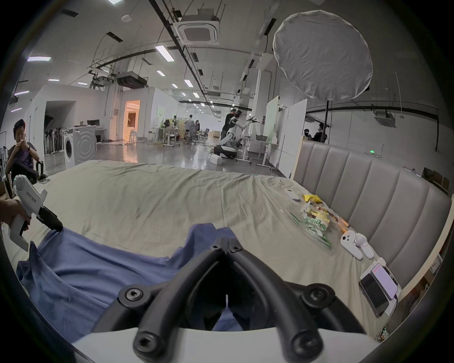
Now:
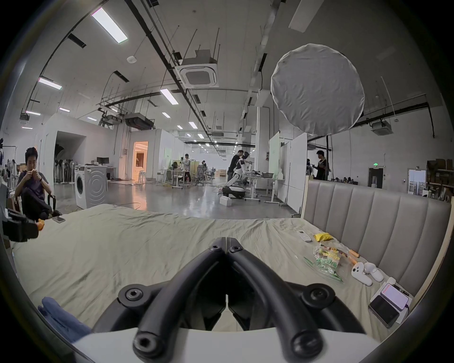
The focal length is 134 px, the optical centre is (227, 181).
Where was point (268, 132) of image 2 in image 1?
[266, 96]
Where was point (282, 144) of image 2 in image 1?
[280, 109]
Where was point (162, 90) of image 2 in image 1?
[158, 47]
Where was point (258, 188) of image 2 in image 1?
[251, 151]
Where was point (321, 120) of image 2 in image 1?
[323, 84]
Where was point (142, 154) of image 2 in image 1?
[134, 113]
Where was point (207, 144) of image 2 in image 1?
[202, 104]
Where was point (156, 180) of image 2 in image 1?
[148, 139]
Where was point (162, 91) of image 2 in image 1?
[157, 47]
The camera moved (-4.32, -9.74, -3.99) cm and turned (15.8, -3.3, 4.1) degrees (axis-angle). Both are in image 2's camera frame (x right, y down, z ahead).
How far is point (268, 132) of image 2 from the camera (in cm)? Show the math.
Same point in image 1: (266, 96)
Lens distortion: too large to triangulate
Depth ≈ 591.0 cm
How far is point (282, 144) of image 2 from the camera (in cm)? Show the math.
Same point in image 1: (280, 109)
Lens distortion: too large to triangulate
Depth ≈ 411.9 cm
